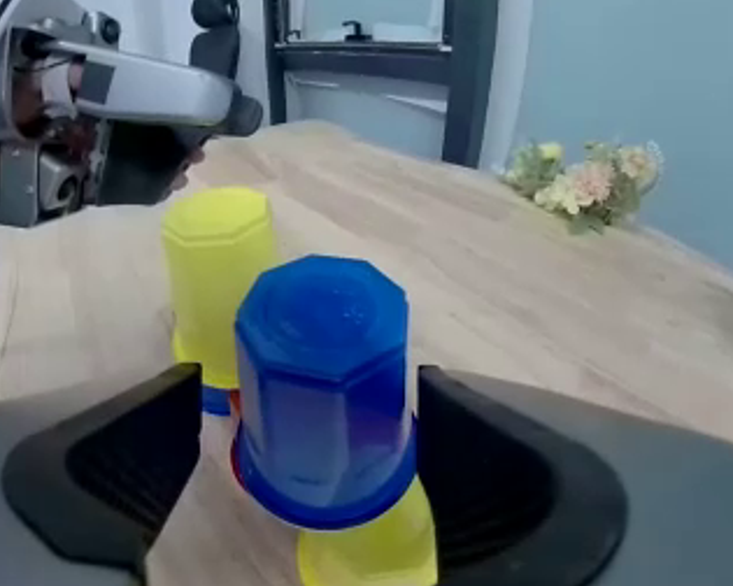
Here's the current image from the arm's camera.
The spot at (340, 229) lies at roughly 0.420 metres from the camera.
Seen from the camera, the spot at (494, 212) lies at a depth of 0.466 metres.
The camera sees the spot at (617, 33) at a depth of 0.546 metres.
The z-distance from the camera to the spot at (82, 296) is 0.294 metres.
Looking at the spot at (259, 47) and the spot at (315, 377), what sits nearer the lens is the spot at (315, 377).
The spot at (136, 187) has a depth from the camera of 0.187 metres.
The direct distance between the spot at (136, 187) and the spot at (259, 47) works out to 1.360 metres.
